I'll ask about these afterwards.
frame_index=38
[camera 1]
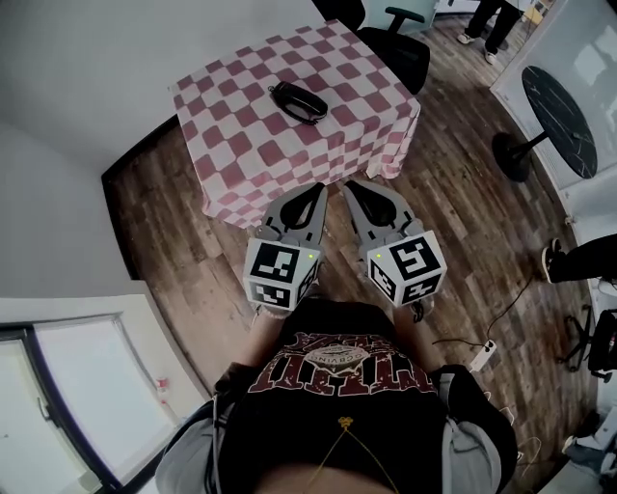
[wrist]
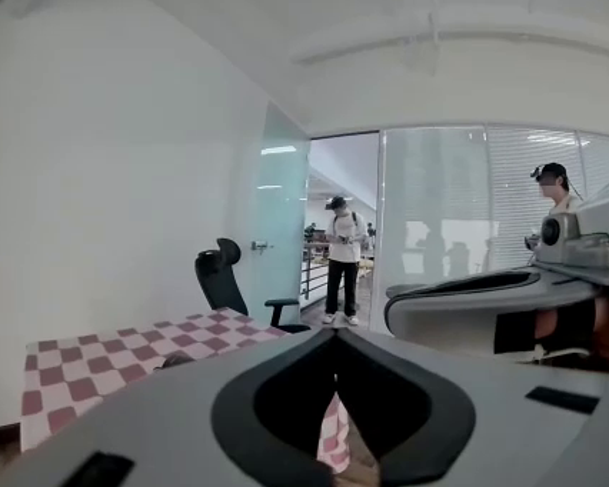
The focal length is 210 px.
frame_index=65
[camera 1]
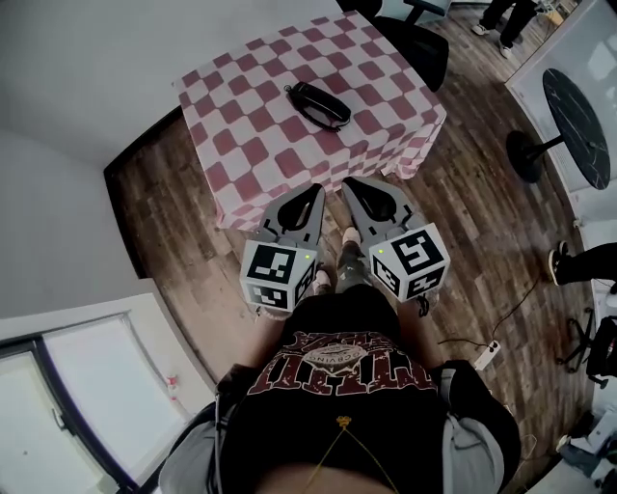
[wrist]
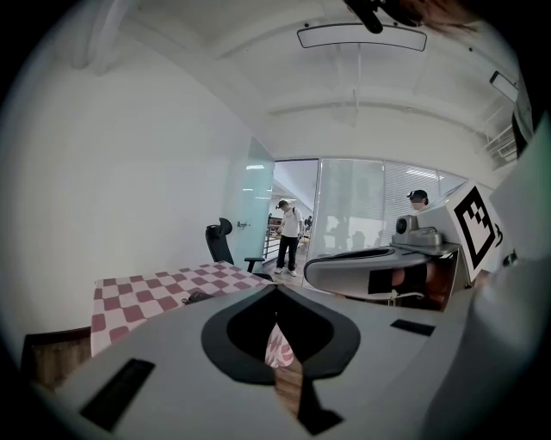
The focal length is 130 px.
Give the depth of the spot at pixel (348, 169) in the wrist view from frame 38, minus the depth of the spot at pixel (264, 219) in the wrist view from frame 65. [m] 0.5
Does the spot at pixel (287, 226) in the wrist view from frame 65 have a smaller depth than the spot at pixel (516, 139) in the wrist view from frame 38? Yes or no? No.
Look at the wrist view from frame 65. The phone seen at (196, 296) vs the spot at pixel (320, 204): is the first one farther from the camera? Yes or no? No.
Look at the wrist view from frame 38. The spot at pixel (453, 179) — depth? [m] 1.8
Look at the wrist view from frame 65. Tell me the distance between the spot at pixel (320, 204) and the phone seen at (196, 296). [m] 2.1
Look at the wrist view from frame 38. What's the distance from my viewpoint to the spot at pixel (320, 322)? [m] 2.8
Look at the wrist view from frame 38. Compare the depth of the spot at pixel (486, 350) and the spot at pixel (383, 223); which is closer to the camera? spot at pixel (486, 350)
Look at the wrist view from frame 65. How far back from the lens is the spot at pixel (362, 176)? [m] 1.9
